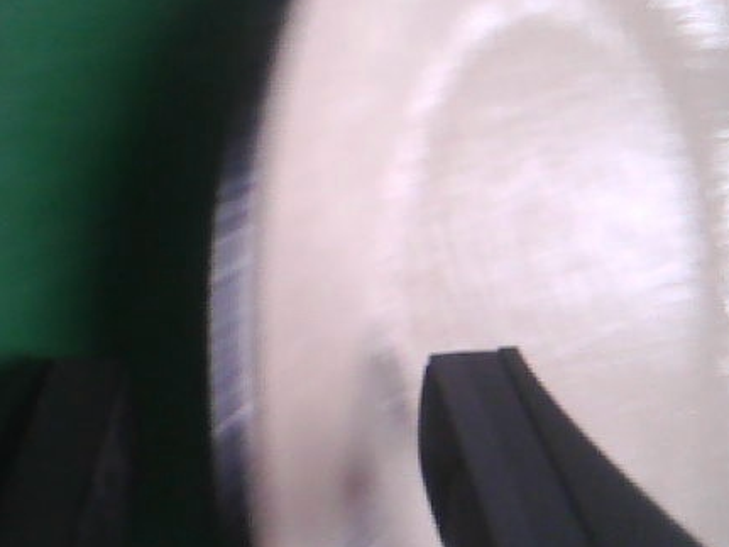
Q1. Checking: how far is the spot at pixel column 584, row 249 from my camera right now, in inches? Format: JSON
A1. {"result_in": 7.5}

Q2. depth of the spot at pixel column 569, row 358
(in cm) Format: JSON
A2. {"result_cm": 18.8}

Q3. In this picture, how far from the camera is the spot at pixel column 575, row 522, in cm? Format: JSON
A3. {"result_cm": 7.9}

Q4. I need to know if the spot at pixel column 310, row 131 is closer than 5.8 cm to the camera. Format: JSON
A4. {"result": false}

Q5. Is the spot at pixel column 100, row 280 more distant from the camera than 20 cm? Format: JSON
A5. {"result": false}

